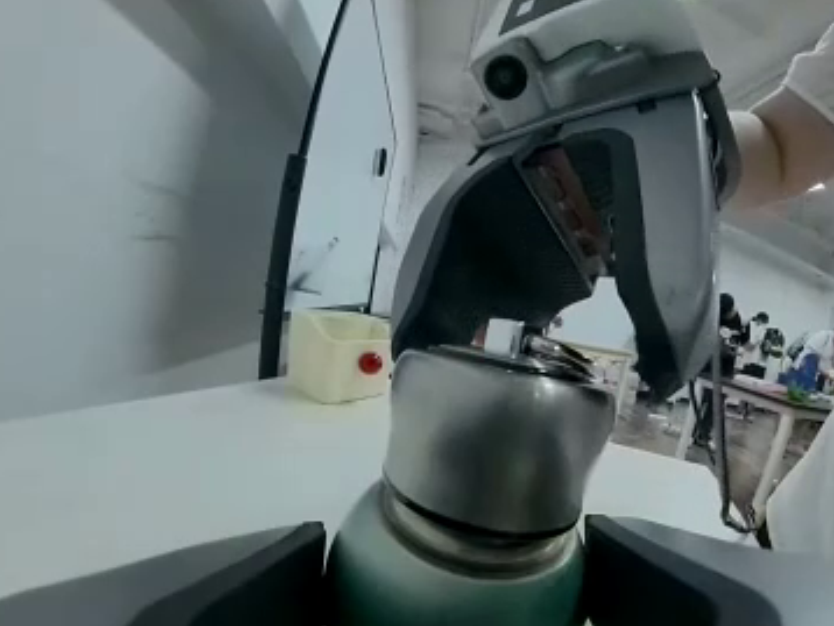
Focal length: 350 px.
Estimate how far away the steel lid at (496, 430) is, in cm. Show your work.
True size ~ 4.2 cm
Edges: (475, 530), (512, 355)
Size in pixels = sqrt((512 - 475)**2 + (530 - 355)**2) = 179 px
Distance from the camera = focal length * true size / size in pixels = 350 * 4.2 / 179 = 8.2 cm
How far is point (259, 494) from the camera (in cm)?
22.3
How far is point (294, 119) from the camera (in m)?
1.069
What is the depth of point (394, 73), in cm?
209.7
